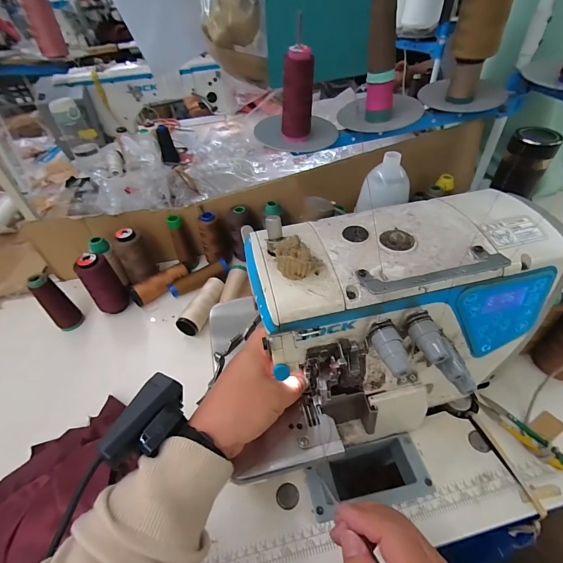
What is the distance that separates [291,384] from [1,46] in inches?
37.08

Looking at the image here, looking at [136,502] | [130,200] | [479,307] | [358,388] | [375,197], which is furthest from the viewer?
[130,200]

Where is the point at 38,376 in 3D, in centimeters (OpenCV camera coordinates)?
(-38.5, 15.0, 49.8)

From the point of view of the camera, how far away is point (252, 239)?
0.300 metres

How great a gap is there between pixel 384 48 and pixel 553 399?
51.0 cm

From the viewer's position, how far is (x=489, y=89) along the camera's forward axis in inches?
19.65

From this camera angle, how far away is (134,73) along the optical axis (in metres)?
0.964

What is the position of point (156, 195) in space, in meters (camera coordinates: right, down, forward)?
(-0.277, -0.191, 0.697)

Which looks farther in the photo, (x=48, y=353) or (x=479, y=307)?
(x=48, y=353)

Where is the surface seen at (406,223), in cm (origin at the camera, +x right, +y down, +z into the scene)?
(11.6, -5.4, 29.4)

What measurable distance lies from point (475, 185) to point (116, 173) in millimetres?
907

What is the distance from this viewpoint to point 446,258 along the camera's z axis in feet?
0.868

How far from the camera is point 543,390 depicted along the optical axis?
41.3cm

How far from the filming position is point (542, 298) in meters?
0.292

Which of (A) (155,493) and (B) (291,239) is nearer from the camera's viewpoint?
(A) (155,493)

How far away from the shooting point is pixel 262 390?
27.0 cm

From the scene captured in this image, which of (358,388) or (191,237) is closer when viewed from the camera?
(358,388)

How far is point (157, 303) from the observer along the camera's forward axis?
57.0cm

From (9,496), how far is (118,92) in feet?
3.407

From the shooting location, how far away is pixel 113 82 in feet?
3.088

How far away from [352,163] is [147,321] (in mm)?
472

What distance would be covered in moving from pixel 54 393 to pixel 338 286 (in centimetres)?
49.3

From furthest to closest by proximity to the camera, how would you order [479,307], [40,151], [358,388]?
[40,151] → [358,388] → [479,307]
